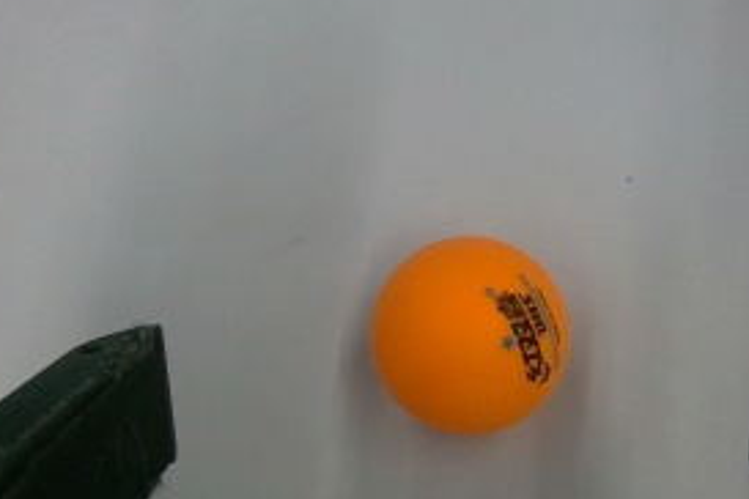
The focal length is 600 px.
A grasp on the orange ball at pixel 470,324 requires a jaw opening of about 3.8 centimeters.
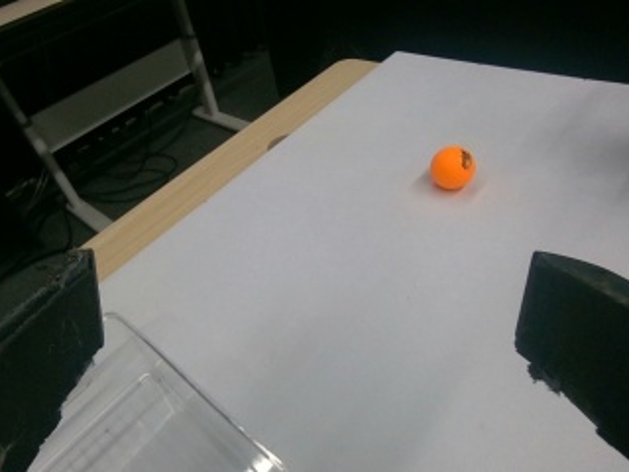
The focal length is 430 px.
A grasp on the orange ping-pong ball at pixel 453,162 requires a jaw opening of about 3.8 centimeters.
